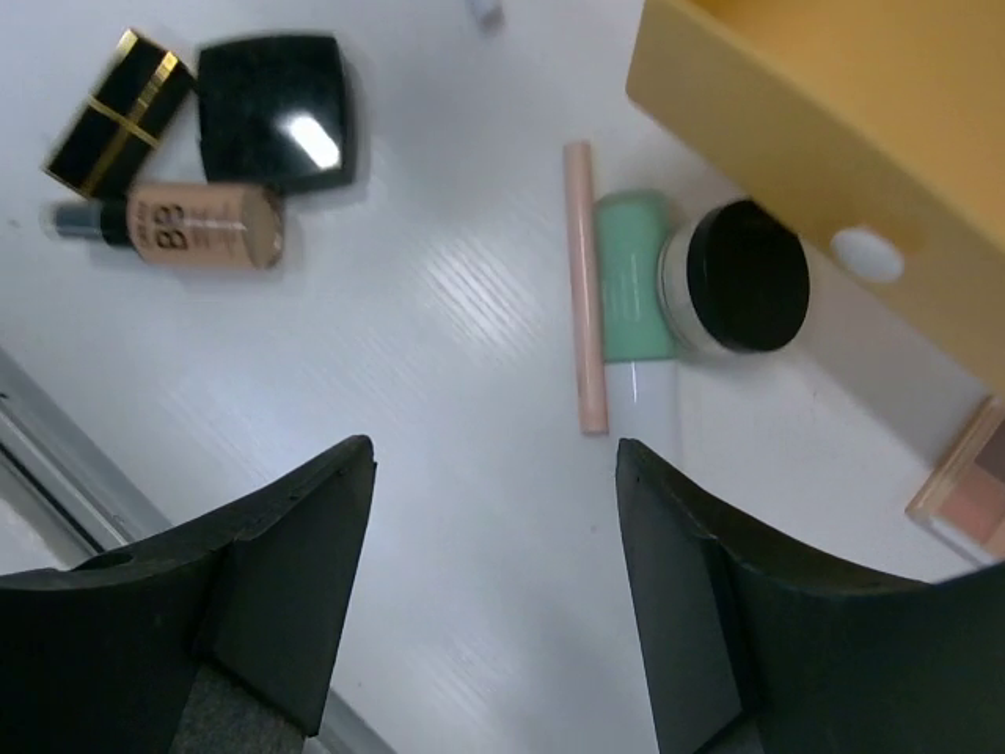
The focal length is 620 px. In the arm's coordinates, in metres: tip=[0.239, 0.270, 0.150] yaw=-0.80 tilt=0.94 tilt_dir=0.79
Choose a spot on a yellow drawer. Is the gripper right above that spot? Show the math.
Yellow drawer: pixel (913, 106)
Where the gripper would land: (513, 435)
Gap right in the image ~ 0.138 m
Gap up in the image ~ 0.112 m
Image right, in the arm's axes = (cos(yaw), sin(yaw)) = (cos(-0.80), sin(-0.80)) = (0.697, -0.717)
Image up, in the arm's axes = (-sin(yaw), cos(yaw)) = (0.717, 0.697)
Move = gap right * image right + gap up * image up = 0.138 * (0.697, -0.717) + 0.112 * (0.717, 0.697) = (0.176, -0.021) m
Target = tip + move = (0.239, 0.270) + (0.176, -0.021) = (0.415, 0.249) m
Distance to move = sqrt(0.176**2 + (-0.021)**2) = 0.177 m
Lined up (within 0.02 m)? 0.177 >= 0.02, so no
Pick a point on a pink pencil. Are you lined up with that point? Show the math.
Pink pencil: pixel (588, 313)
Where the gripper would land: (513, 435)
Gap right in the image ~ 0.033 m
Gap up in the image ~ 0.054 m
Image right, in the arm's axes = (cos(yaw), sin(yaw)) = (cos(-0.80), sin(-0.80)) = (0.697, -0.717)
Image up, in the arm's axes = (-sin(yaw), cos(yaw)) = (0.717, 0.697)
Move = gap right * image right + gap up * image up = 0.033 * (0.697, -0.717) + 0.054 * (0.717, 0.697) = (0.062, 0.014) m
Target = tip + move = (0.239, 0.270) + (0.062, 0.014) = (0.301, 0.284) m
Distance to move = sqrt(0.062**2 + 0.014**2) = 0.064 m
Lined up (within 0.02 m)? 0.064 >= 0.02, so no
